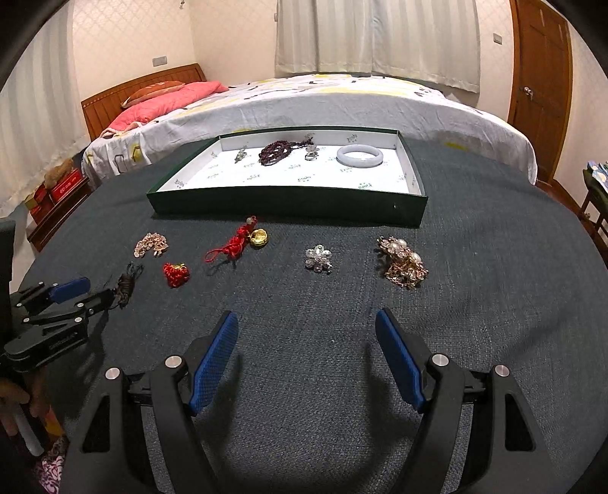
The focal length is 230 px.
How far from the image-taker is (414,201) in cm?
18.3

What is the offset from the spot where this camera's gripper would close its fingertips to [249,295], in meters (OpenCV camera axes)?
(-0.044, -0.007, 0.038)

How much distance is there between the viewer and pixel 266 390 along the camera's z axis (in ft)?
0.388

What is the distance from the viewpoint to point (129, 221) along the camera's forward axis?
0.269 m

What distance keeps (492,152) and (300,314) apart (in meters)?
0.611

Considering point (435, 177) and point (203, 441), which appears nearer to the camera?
point (203, 441)

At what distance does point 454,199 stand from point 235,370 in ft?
0.901

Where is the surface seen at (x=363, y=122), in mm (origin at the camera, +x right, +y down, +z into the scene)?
(133, -314, 480)

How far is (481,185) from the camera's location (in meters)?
0.249

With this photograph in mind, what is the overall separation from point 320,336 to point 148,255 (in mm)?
200

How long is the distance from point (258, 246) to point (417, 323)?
0.469 ft

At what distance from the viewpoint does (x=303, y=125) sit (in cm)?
52.2

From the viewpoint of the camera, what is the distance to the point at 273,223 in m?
0.223

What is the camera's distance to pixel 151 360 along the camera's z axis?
131mm

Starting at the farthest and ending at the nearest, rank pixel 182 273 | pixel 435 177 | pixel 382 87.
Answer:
pixel 382 87 → pixel 435 177 → pixel 182 273

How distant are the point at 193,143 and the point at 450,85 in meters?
1.801

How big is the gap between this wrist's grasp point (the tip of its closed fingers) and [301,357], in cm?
2.6

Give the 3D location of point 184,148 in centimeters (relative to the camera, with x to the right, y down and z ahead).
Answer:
(-34.4, -29.8, 53.9)

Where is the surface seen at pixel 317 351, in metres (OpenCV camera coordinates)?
(0.007, 0.059, 0.134)

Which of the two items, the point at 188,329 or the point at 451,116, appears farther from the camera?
the point at 451,116

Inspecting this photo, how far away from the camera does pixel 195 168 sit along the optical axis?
333mm

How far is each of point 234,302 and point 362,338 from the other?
0.094 m

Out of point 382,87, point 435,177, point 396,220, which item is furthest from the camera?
point 382,87

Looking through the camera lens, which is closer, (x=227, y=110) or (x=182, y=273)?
(x=182, y=273)

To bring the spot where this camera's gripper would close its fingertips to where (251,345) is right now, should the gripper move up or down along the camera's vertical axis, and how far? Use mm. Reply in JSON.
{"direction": "down", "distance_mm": 22}

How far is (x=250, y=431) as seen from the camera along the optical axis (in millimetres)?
100

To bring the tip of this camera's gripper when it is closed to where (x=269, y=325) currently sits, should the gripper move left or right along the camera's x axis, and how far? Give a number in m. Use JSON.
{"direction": "left", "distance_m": 0.026}
